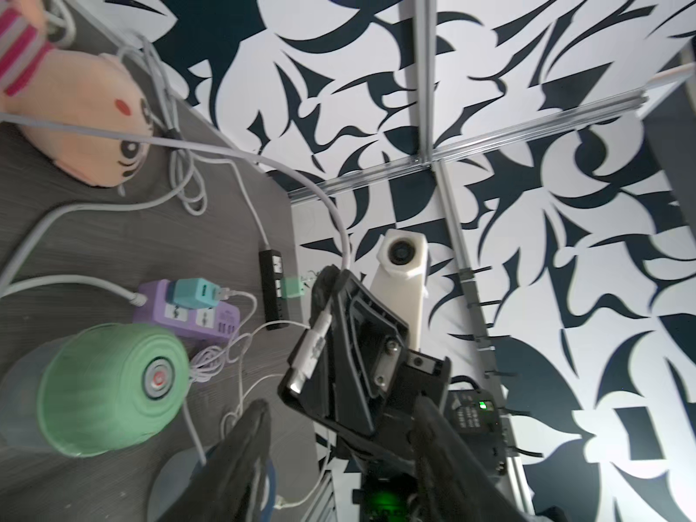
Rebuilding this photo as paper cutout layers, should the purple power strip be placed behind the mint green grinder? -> yes
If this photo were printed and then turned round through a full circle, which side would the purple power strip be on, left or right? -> left
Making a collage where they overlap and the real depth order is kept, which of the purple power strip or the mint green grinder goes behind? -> the purple power strip
